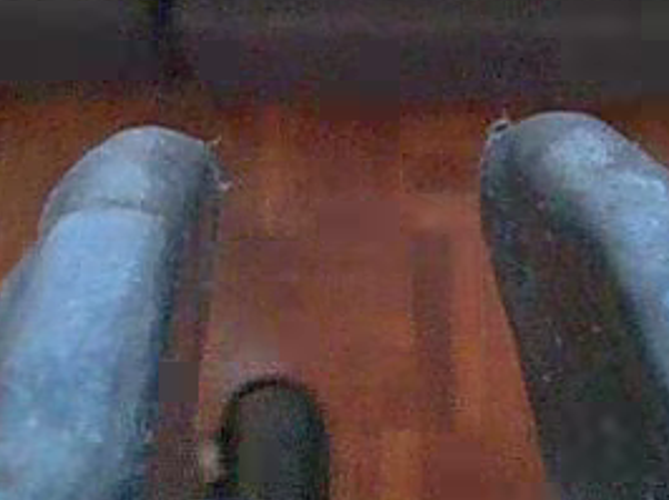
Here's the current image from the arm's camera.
What's the distance to the point at (383, 428) from the camera position?
A: 69.9 centimeters
B: 111.4 centimeters
A: 69.9 centimeters

In terms of distance from the camera, does the point at (519, 154) exceed the point at (370, 300)?
A: No
B: Yes
A: No

Camera distance of the point at (275, 322)?
A: 70.0 centimeters
B: 40.8 centimeters
C: 119.9 centimeters
A: 70.0 centimeters

